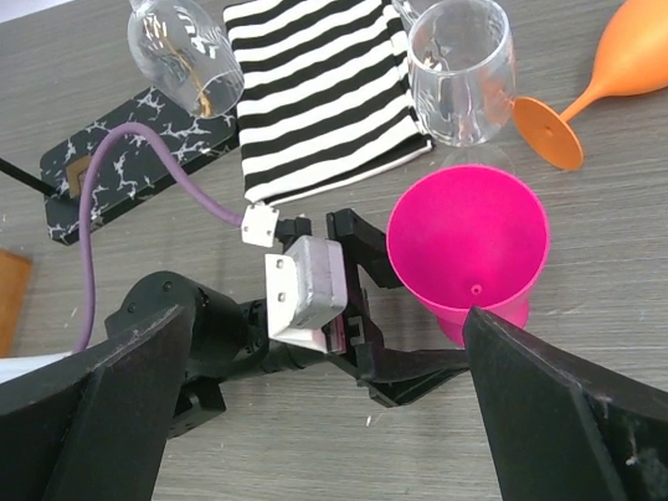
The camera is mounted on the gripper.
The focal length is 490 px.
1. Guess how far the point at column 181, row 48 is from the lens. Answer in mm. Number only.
360
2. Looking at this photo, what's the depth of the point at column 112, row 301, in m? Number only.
0.530
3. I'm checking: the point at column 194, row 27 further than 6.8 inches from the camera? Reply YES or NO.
YES
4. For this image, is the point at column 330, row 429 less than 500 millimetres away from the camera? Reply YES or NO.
YES
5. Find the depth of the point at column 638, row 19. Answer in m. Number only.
0.376
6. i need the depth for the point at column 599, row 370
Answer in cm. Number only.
9.4
